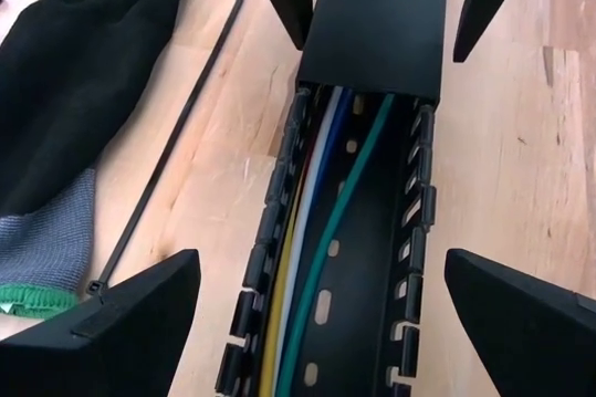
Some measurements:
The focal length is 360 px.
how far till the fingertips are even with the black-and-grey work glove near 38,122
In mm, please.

76 mm

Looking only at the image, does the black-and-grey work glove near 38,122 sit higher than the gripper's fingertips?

yes

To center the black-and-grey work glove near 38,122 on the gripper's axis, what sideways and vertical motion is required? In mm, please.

left 133 mm, up 34 mm

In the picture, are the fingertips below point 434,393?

no

